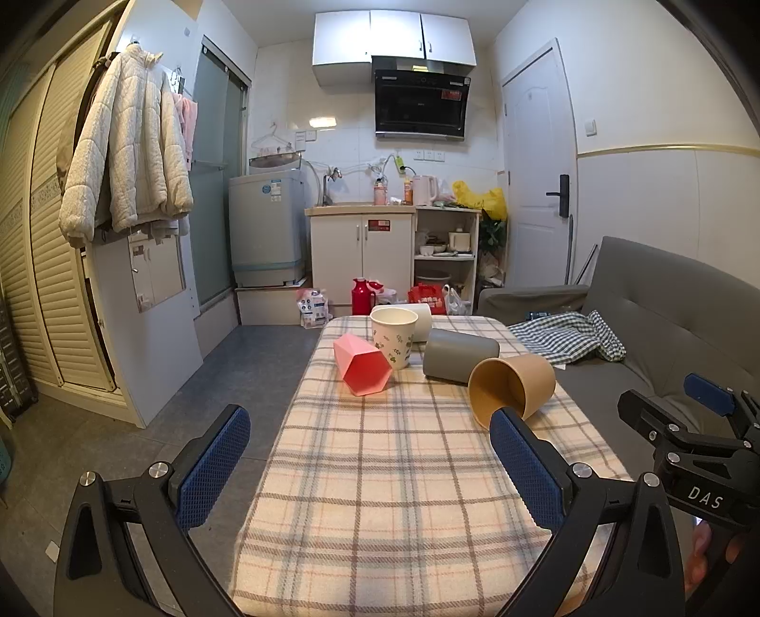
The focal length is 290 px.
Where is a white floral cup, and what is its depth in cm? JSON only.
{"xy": [394, 335], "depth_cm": 41.9}
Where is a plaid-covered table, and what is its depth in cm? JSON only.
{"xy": [380, 475], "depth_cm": 25.6}
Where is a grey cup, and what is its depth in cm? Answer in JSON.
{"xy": [458, 354], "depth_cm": 38.3}
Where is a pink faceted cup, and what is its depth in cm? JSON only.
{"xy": [361, 363], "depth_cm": 36.9}
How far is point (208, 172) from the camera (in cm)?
146.4
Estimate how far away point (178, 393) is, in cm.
117.3
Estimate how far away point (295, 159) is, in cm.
199.5
